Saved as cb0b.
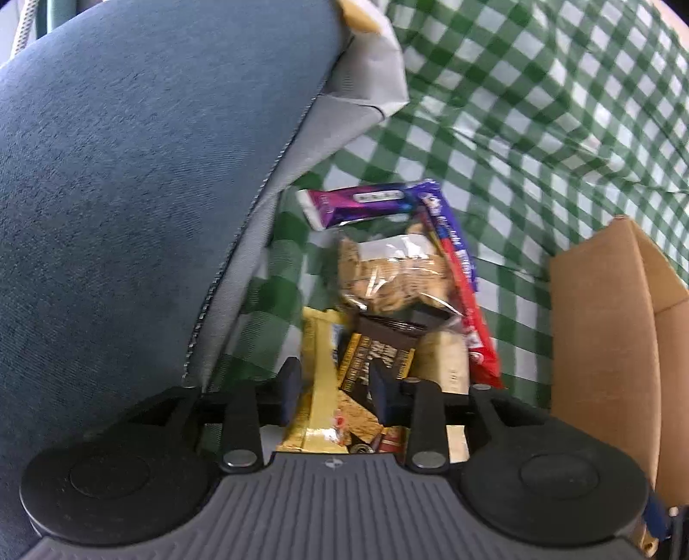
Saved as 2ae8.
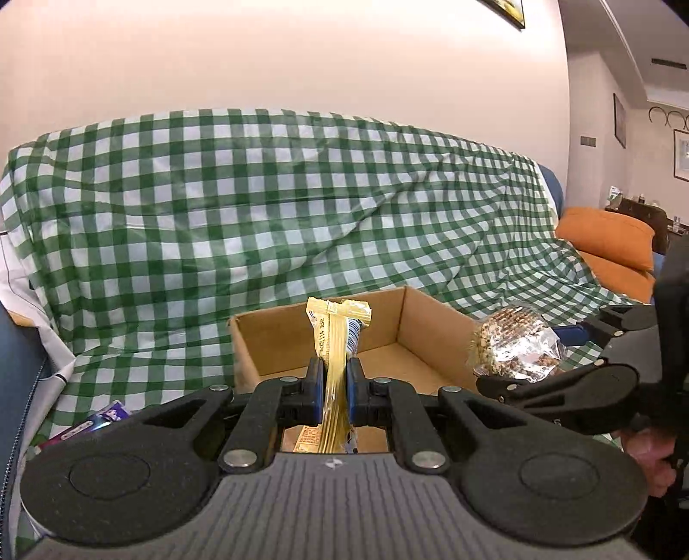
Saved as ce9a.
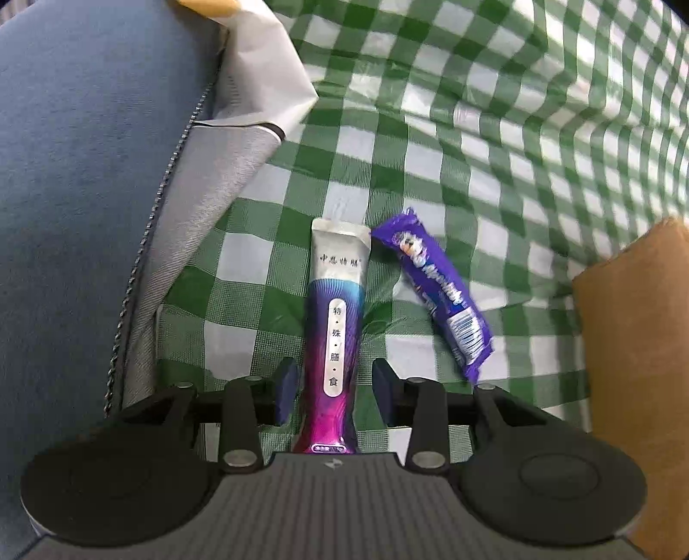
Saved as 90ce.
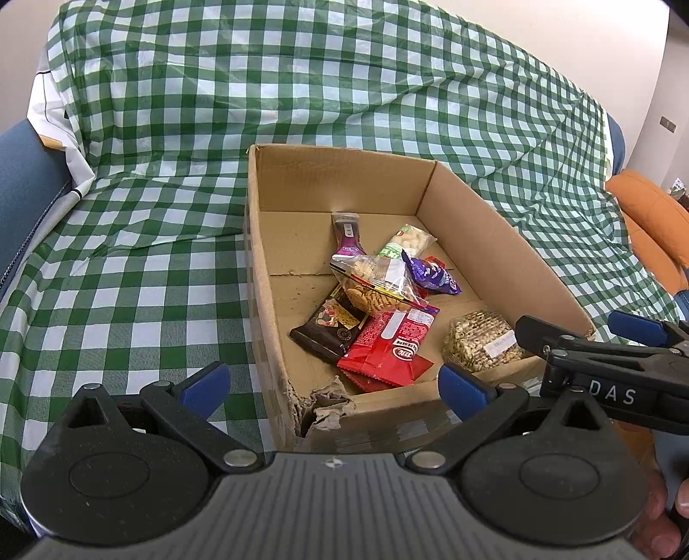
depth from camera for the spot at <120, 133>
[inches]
18 inches
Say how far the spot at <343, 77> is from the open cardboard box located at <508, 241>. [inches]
18 inches
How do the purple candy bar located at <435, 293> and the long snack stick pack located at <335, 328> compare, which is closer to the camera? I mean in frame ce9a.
The long snack stick pack
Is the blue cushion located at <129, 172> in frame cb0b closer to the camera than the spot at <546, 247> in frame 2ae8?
Yes
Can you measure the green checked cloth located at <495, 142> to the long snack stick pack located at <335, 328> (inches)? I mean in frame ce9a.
11 inches
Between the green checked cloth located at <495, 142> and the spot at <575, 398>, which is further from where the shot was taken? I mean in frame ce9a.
The green checked cloth located at <495, 142>
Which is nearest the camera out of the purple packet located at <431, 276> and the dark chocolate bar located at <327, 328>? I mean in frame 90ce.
The dark chocolate bar
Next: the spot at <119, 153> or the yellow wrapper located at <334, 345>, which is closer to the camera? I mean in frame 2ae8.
The yellow wrapper located at <334, 345>
